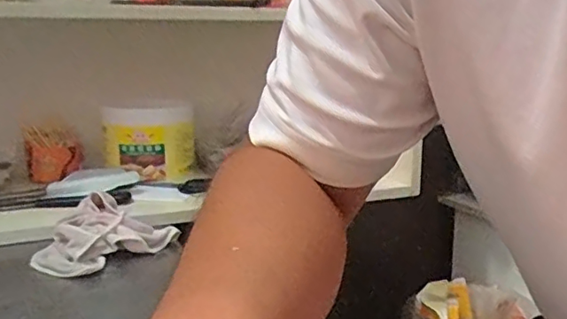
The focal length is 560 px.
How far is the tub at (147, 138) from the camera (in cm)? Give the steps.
Edge pixels: (104, 142), (194, 142)
True span ≈ 14.9 cm
Span in pixels = 194 - 104 = 90 px
Distance from the camera = focal length · true span / span in pixels = 560 · 14.9 / 90 = 92.7 cm
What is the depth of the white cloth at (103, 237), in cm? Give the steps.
Edge pixels: (36, 269), (173, 226)
True span ≈ 16.4 cm
Span in pixels = √((173 - 36)² + (269 - 226)²) = 144 px
Distance from the camera = focal length · true span / span in pixels = 560 · 16.4 / 144 = 63.8 cm
